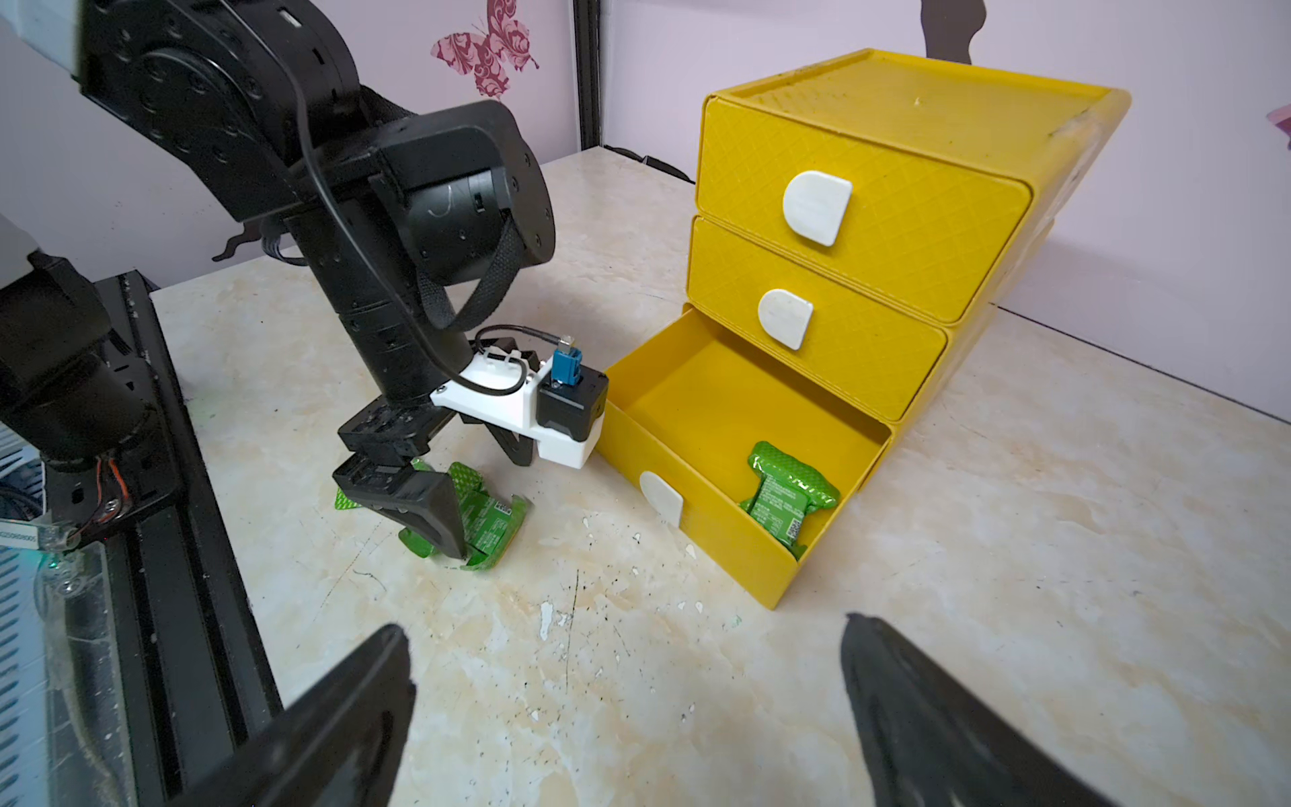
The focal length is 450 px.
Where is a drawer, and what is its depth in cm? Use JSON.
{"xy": [867, 351], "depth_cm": 28.5}
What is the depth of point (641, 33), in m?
0.773
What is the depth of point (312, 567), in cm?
31.1
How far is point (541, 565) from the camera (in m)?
0.313
